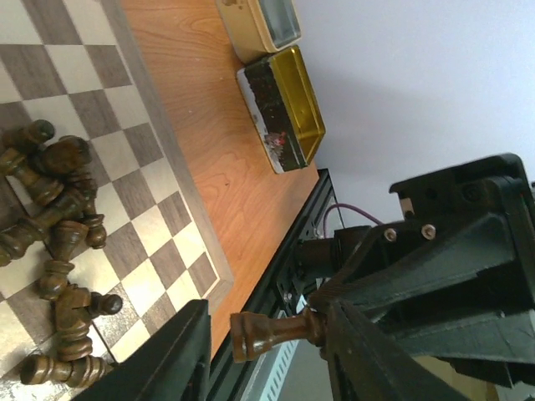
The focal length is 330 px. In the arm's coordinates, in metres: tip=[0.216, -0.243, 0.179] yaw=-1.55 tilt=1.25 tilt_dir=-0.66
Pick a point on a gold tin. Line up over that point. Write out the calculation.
Gold tin: pixel (276, 85)
Going straight down, the gripper lands at: (11, 327)
Gap right in the image ≈ 0.228 m
Gap up in the image ≈ 0.319 m
Image right, in the arm's axes = (cos(yaw), sin(yaw)) = (cos(-1.55), sin(-1.55)) = (0.021, -1.000)
Image up, in the arm's axes = (-sin(yaw), cos(yaw)) = (1.000, 0.021)
Move = gap right × image right + gap up × image up = 0.228 × (0.021, -1.000) + 0.319 × (1.000, 0.021) = (0.324, -0.221) m
New position = tip + move = (0.216, -0.243) + (0.324, -0.221) = (0.540, -0.464) m
Length of the move = √(0.324² + (-0.221)²) = 0.392 m
Lined up already (within 0.02 m)? 0.392 ≥ 0.02, so no
